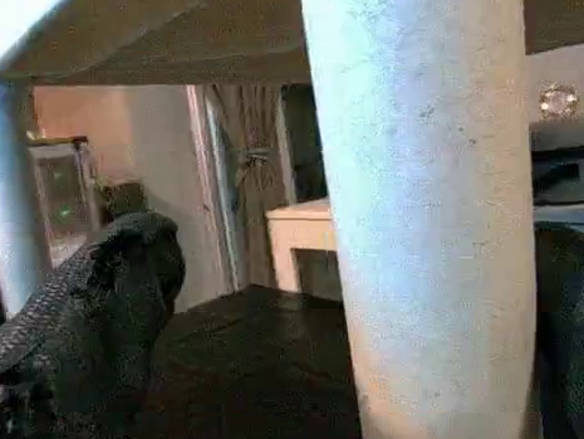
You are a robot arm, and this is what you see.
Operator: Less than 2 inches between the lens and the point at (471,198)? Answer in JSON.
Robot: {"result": false}
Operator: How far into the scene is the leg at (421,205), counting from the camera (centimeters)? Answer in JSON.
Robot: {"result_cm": 6.8}
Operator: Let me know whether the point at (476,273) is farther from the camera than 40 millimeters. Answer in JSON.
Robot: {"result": true}
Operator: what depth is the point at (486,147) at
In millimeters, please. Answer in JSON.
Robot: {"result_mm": 66}
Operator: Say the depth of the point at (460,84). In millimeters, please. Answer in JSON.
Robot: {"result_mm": 64}
